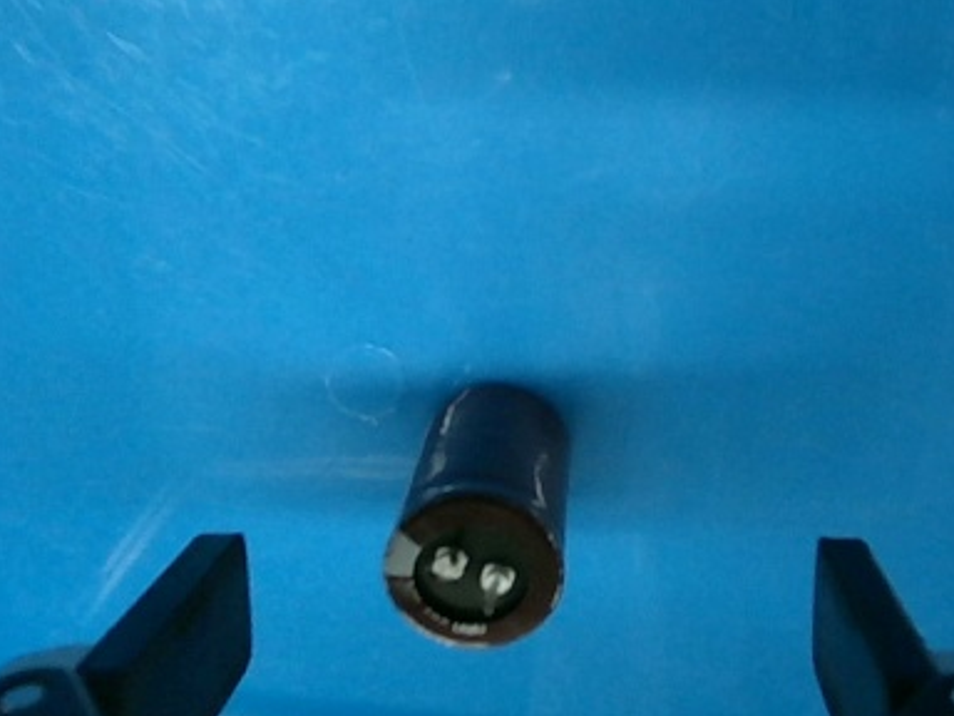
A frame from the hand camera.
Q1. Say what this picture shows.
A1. The picture shows a dark cylindrical capacitor with two metal terminals on a blue surface, between the two fingers of a gripper.

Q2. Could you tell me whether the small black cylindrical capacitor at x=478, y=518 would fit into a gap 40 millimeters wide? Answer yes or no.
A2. Yes

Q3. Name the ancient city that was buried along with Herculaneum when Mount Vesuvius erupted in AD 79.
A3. The city was Pompeii.

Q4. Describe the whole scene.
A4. A dark cylindrical capacitor sits on a scuffed, bright blue surface, with its end showing two metal terminals facing the camera. Two dark gripper fingers reach in from the lower left and lower right corners. Nothing else is on the surface apart from some scratches and a faint ring-shaped mark.

